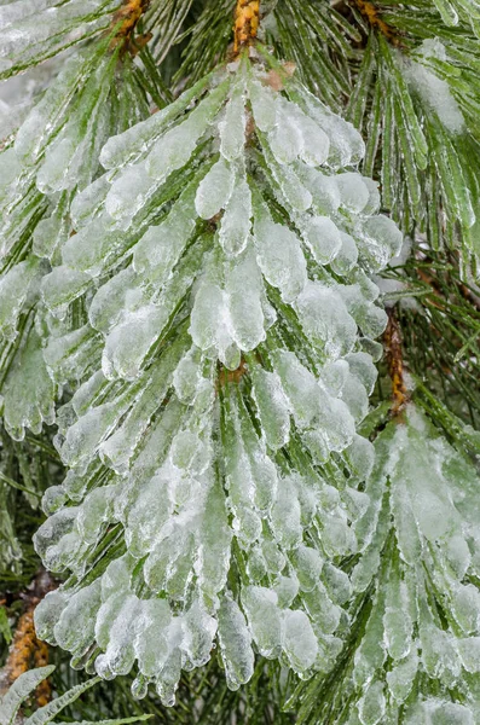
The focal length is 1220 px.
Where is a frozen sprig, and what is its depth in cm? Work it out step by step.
Position in the image: (214, 384)
Edges: (171, 703), (253, 61)
Size in pixels = sqrt((253 - 171)^2 + (703 - 61)^2) = 647 px
Physical size ≈ 27.8 cm
Distance from the camera = focal length * physical size / size in pixels = 1220 * 27.8 / 647 = 52.4 cm
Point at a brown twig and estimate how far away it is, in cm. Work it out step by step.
Position in the image: (395, 364)
Edges: (391, 309), (399, 413)
Size in pixels = sqrt((399 - 391)^2 + (413 - 309)^2) = 104 px
Physical size ≈ 5.9 cm
Distance from the camera = focal length * physical size / size in pixels = 1220 * 5.9 / 104 = 69.2 cm
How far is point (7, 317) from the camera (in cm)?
57.4
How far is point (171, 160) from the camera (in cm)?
51.0
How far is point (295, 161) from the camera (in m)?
0.53
